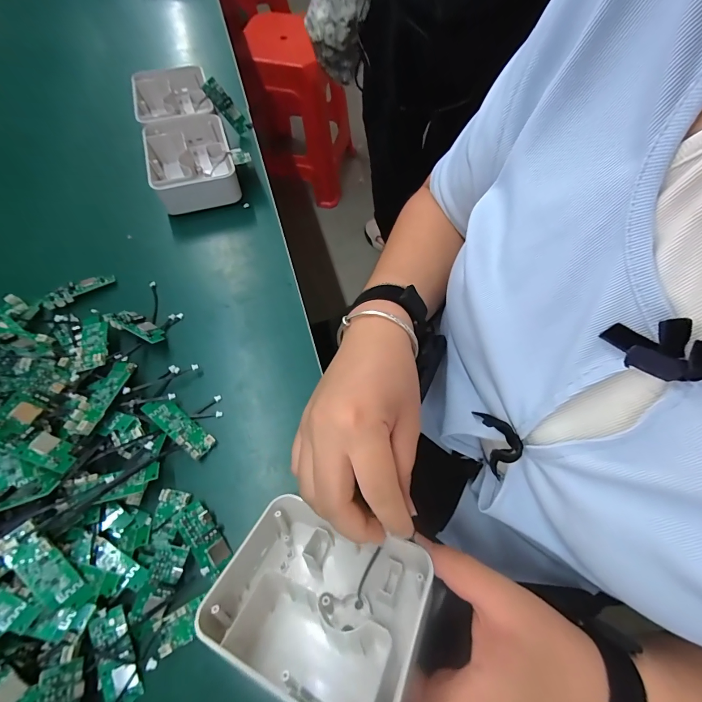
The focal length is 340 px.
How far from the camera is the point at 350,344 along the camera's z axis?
248 mm

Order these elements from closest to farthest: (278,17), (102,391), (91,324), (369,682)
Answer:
(369,682)
(102,391)
(91,324)
(278,17)

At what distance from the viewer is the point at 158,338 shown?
1.112 feet

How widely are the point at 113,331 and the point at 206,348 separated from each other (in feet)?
0.296

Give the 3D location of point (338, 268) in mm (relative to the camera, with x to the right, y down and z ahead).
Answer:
(-50, -321, 1329)

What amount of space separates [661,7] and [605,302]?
5.05 inches

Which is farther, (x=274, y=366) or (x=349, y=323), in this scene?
(x=274, y=366)

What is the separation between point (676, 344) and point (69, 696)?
0.409 m

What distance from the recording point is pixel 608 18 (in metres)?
0.160

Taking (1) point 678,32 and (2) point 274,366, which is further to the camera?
(2) point 274,366

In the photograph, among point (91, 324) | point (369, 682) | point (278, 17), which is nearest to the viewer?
point (369, 682)

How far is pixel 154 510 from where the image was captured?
292 mm

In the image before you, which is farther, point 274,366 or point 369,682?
point 274,366

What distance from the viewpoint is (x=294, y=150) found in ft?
5.281

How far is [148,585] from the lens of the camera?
0.256m

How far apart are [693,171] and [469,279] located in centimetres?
11.5

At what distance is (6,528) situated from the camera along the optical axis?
0.241 metres

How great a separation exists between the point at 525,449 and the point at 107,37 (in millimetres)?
1176

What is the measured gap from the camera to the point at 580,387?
183mm

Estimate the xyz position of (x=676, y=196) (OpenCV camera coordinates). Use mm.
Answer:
(144, -68, 151)

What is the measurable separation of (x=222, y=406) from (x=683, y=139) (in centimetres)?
35.4

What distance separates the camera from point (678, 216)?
0.498 feet

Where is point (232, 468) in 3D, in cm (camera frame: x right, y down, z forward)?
(-10.8, 10.7, 31.1)
